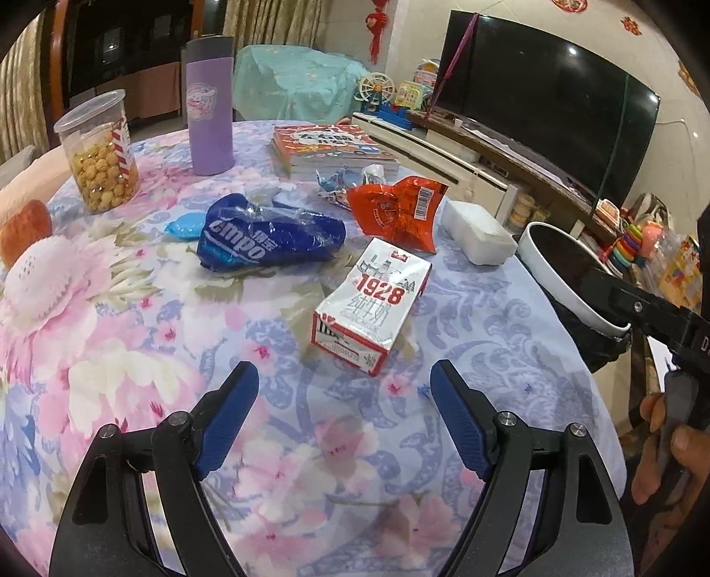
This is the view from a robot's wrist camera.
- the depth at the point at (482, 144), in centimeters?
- roughly 105.9 centimeters
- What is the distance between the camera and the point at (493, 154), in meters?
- roughly 1.039 meters
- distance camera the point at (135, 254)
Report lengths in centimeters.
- roughly 19.8 centimeters
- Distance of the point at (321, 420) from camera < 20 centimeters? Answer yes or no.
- yes
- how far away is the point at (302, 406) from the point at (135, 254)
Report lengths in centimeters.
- roughly 20.2 centimeters
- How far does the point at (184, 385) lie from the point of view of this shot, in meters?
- roughly 0.136 meters
